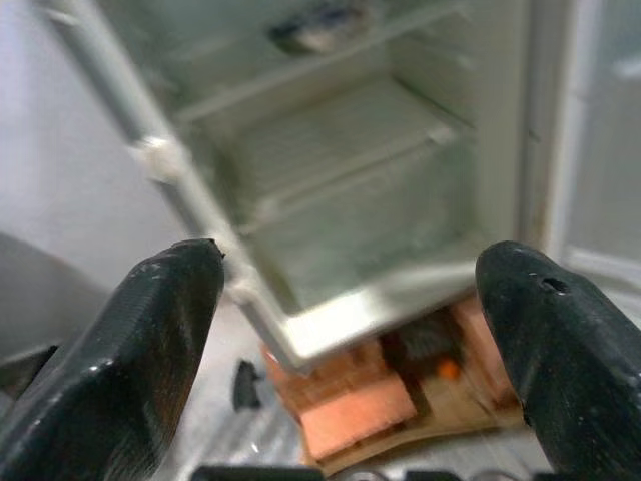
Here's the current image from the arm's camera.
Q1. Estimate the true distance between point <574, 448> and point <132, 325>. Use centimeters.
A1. 7.4 centimeters

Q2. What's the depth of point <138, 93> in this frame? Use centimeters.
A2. 36.6 centimeters

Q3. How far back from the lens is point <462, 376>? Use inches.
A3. 30.7 inches

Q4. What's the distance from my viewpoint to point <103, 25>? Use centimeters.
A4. 32.5 centimeters

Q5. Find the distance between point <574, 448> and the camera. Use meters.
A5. 0.066 meters

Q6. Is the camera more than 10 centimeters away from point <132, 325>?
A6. no

